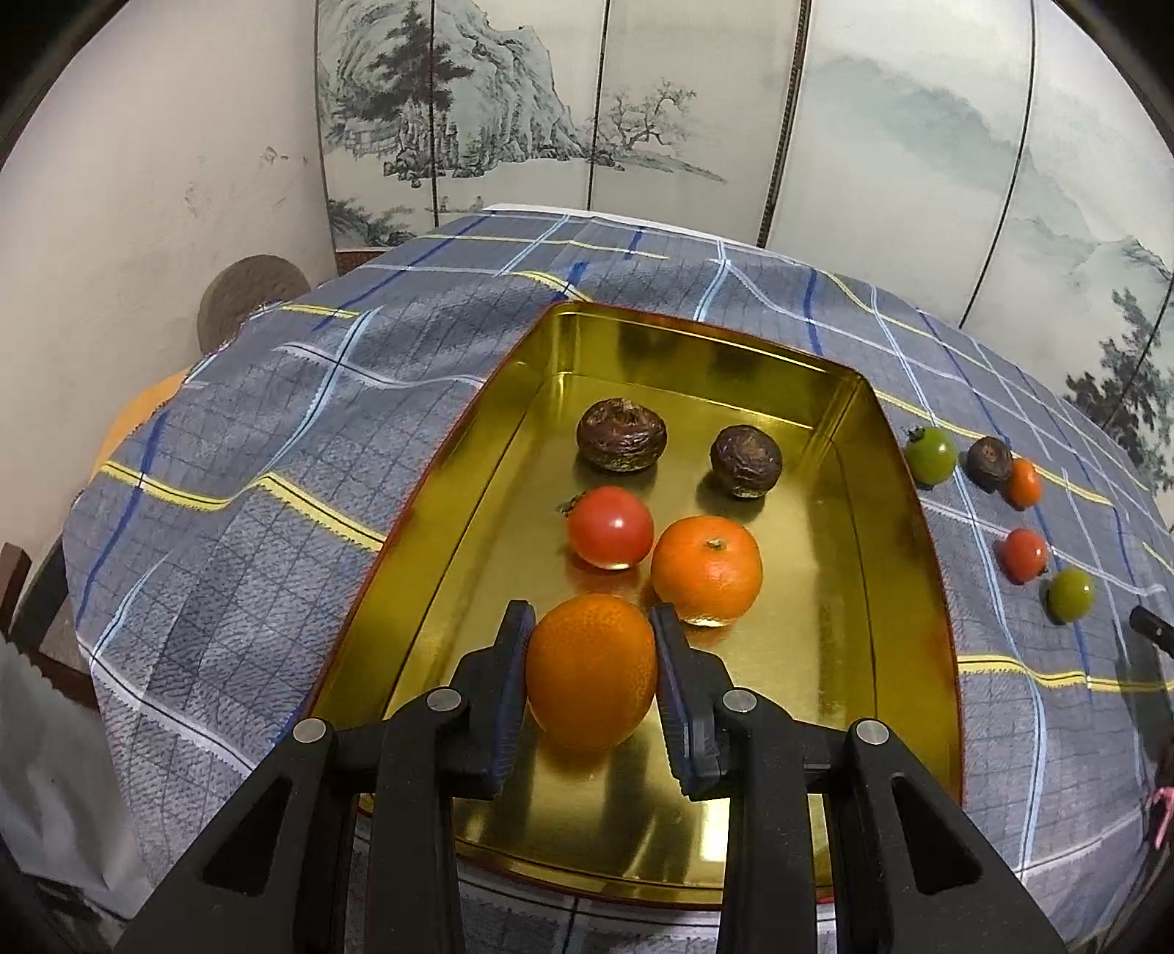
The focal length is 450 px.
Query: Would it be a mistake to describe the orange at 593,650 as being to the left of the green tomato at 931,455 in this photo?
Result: no
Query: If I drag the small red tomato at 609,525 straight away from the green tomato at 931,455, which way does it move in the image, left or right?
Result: left
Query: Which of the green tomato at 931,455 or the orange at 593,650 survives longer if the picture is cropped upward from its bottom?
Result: the green tomato
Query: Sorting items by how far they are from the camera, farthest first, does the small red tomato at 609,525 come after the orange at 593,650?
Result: no
